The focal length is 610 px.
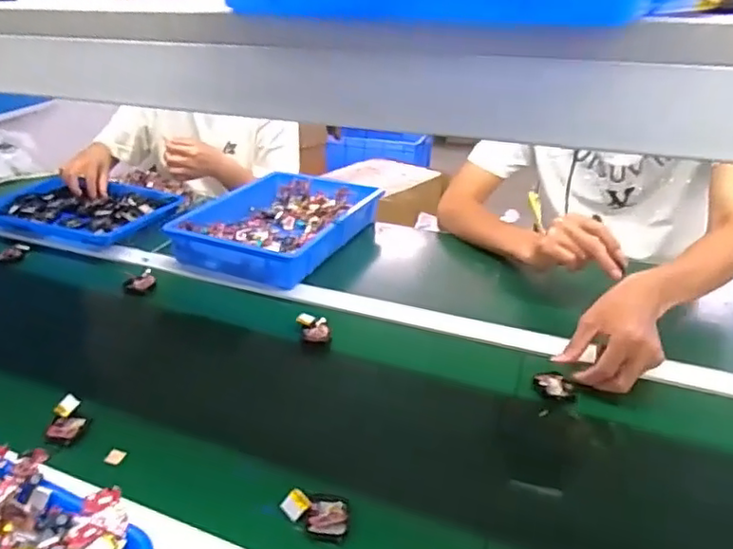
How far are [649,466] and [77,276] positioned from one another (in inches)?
35.65

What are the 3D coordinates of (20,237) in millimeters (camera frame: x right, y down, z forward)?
(-595, -64, 964)

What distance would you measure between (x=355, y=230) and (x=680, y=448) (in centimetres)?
54.4

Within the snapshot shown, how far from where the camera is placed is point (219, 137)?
1.249 metres

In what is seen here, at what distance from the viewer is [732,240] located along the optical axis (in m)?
0.846

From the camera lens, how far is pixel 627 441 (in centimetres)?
76.3

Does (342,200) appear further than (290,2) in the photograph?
Yes

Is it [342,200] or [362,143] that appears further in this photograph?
[362,143]

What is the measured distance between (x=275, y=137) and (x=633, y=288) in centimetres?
76.7

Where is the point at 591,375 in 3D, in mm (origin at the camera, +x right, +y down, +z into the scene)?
(239, 108, 714)

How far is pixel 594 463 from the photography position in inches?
30.68

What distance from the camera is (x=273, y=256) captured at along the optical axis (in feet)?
2.867

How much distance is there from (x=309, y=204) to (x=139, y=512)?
2.404 ft

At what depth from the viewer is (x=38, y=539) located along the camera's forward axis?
443 millimetres

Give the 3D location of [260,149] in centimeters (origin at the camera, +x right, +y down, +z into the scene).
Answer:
(-22.9, -26.5, 124.3)

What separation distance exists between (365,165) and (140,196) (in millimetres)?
1653

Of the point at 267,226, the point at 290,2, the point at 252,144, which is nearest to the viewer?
the point at 290,2

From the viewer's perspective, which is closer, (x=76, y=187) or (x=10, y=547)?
(x=10, y=547)

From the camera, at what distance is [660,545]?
752mm

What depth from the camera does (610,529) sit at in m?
0.772

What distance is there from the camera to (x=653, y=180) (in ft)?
3.415

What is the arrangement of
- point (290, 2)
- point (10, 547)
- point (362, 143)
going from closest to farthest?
point (290, 2) < point (10, 547) < point (362, 143)

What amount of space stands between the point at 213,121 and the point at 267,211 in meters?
0.293
